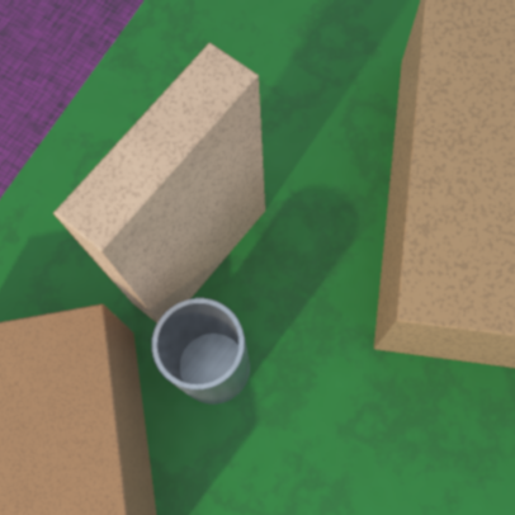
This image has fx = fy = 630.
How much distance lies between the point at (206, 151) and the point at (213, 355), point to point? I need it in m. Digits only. 0.158
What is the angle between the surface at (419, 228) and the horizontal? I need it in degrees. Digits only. 0
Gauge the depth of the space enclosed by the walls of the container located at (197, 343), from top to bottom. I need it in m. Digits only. 0.079
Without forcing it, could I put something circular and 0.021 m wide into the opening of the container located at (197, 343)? Yes.
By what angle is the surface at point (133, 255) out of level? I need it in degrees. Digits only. 90
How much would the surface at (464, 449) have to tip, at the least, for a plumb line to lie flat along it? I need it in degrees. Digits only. 90
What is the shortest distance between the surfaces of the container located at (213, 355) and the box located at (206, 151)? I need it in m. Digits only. 0.018
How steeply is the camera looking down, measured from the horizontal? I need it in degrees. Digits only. 71
